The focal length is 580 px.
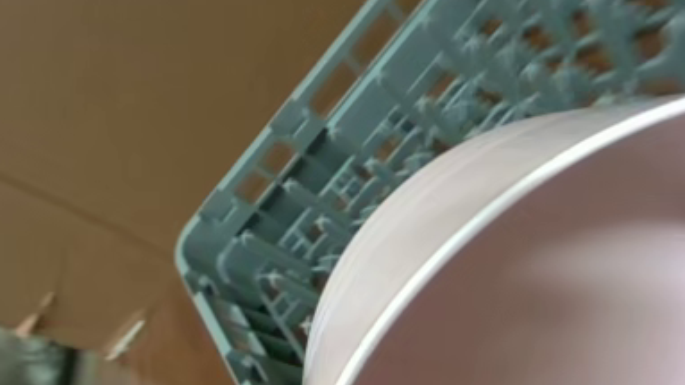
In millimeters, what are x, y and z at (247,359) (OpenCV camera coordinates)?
(-66, 116, 397)

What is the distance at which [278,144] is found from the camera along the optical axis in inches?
19.65

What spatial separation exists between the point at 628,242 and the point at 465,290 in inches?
1.43

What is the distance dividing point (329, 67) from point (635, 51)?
0.216 metres

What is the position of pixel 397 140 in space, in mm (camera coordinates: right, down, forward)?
(45, -42, 487)

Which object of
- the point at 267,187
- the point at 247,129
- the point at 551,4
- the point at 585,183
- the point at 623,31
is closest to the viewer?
the point at 585,183

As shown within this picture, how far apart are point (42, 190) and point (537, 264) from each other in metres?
0.485

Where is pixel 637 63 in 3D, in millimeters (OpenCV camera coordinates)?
(193, -84, 396)

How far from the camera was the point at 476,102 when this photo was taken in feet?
1.496

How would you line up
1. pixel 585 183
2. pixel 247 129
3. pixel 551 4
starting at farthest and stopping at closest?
1. pixel 247 129
2. pixel 551 4
3. pixel 585 183

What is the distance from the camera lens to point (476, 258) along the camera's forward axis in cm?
12.2

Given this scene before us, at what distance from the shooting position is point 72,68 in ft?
1.525

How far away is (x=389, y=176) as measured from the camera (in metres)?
0.473

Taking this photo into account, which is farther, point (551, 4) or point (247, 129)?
point (247, 129)

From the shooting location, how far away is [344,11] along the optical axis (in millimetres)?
566

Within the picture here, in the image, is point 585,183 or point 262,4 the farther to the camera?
point 262,4

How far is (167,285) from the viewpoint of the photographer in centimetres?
62.3

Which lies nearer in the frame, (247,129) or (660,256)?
(660,256)

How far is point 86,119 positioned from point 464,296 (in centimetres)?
45.0

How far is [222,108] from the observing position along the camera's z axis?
0.553 m

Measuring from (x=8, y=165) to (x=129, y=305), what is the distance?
206mm

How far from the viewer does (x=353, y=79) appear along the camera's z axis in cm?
50.1

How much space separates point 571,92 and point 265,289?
287mm
